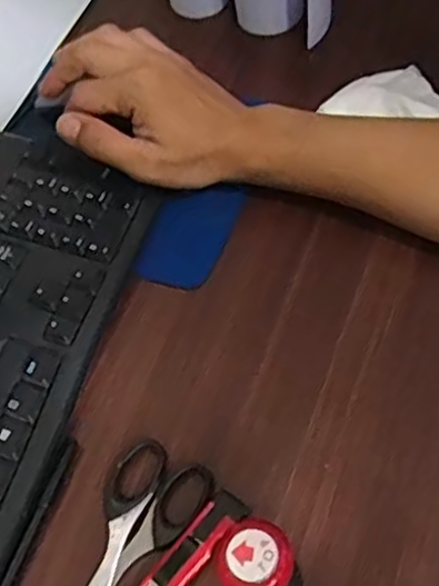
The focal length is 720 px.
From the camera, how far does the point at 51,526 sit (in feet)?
1.338

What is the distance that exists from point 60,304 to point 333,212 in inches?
7.68

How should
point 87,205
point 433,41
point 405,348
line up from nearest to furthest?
1. point 405,348
2. point 87,205
3. point 433,41

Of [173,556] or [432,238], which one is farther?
[432,238]

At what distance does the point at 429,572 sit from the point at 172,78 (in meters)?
0.339

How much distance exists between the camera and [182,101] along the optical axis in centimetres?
47.2

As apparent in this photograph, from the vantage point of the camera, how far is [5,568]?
39.6 centimetres

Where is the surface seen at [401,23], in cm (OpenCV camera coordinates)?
(14.3, -21.0, 56.1)

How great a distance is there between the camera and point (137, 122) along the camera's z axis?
0.471 meters

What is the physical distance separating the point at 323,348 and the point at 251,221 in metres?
0.112

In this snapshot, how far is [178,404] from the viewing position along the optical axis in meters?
0.438

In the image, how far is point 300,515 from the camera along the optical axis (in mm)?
397

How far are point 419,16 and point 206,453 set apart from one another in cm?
37.2

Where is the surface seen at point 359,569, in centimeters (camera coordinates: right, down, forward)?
(7.7, 15.2, 38.5)

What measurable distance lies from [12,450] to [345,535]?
0.197 meters

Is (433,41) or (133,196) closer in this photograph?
(133,196)

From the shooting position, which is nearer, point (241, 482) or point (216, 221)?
point (241, 482)

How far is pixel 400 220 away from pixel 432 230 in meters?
0.022

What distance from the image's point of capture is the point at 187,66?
1.609 feet

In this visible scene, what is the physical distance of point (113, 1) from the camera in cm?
67.9

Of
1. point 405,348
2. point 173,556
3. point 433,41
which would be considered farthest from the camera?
point 433,41

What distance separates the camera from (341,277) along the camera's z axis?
470 millimetres

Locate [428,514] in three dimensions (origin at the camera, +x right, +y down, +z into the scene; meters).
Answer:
(0.119, 0.125, 0.397)
